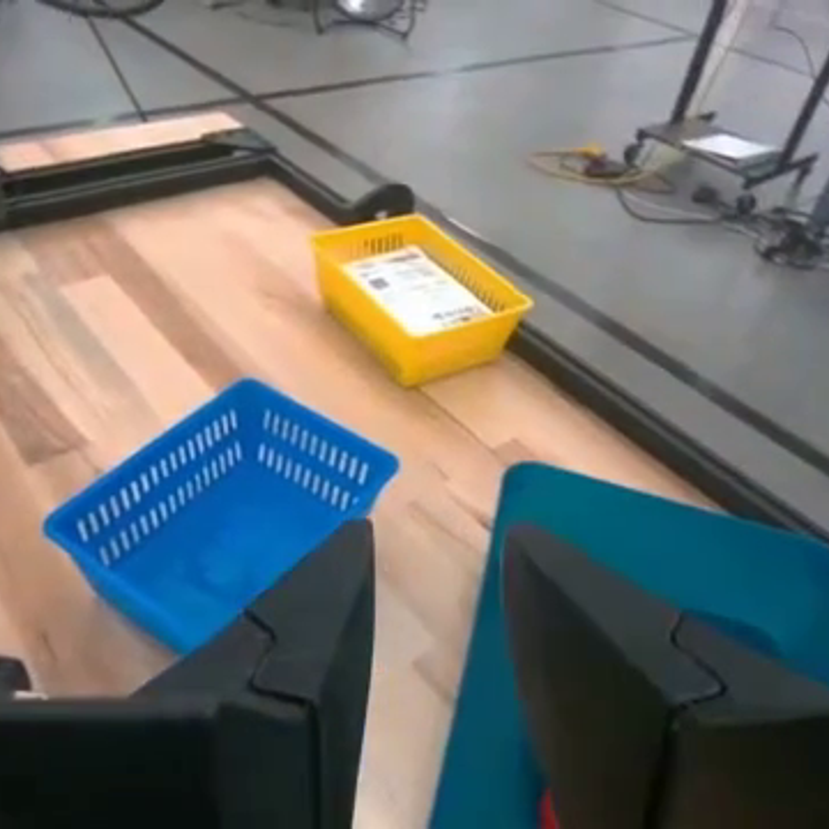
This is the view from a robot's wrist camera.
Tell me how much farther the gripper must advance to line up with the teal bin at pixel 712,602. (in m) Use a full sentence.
Depth-wise, along the approach, the teal bin at pixel 712,602 lies in front of the fingers by 0.267 meters.
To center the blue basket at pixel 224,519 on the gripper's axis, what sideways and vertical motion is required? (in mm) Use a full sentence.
The in-plane displacement from the gripper axis to the blue basket at pixel 224,519 amounts to 95 millimeters left and 154 millimeters down.
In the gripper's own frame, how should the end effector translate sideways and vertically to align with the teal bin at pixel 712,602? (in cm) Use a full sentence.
Aligning the claw with the teal bin at pixel 712,602 in the gripper frame takes 18.6 centimeters right and 19.2 centimeters down.
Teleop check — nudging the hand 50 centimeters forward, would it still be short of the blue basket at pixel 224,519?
Nope
